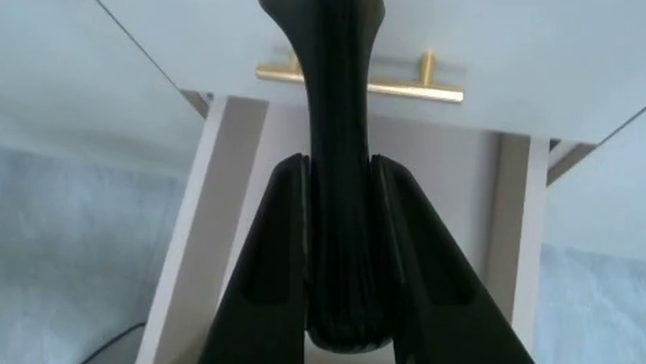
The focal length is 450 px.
Query: Of the point at column 232, row 169 and the point at column 550, row 14, which one is farther from the camera?
Result: the point at column 232, row 169
Query: Which is closest to the camera between the point at column 129, row 147 and the point at column 121, row 112?
Result: the point at column 121, row 112
Query: I'm wondering how far the point at column 544, row 114 is from the point at column 550, row 14.
Result: 13.8 cm
Query: What is the direct line distance between the point at column 232, row 169 and the point at column 129, row 147?
Result: 28.0 cm
Query: How far is it from the point at column 59, row 194 over to the point at column 42, row 226?
Result: 8.3 cm
Query: Which one is less deep in the scene, the point at column 544, row 114 or the point at column 42, row 226?
Result: the point at column 544, row 114
Query: distance from camera to the point at column 59, row 194?
Result: 105.8 cm
